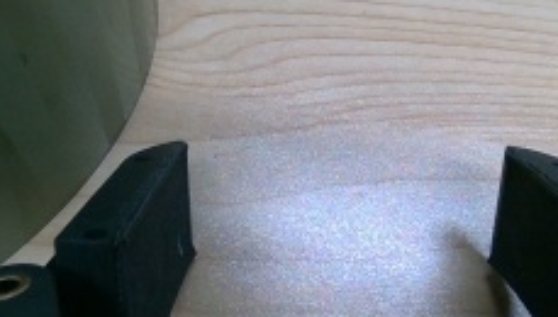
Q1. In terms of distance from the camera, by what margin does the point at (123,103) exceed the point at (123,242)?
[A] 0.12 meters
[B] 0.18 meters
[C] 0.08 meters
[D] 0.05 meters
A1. [D]

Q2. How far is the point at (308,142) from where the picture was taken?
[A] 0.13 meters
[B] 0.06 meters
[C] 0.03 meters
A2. [A]

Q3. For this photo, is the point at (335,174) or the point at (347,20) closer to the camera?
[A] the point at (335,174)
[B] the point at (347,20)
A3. [A]

